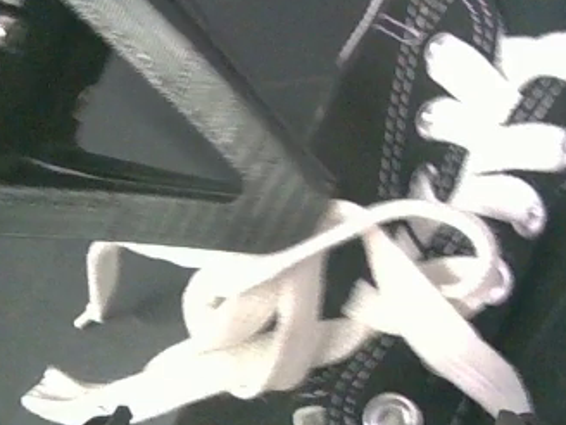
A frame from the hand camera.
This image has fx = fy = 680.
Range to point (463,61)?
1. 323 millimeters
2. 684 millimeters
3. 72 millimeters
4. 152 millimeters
4
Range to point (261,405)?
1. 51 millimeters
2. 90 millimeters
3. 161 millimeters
3
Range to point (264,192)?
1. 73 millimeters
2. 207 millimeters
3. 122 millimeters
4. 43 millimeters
3
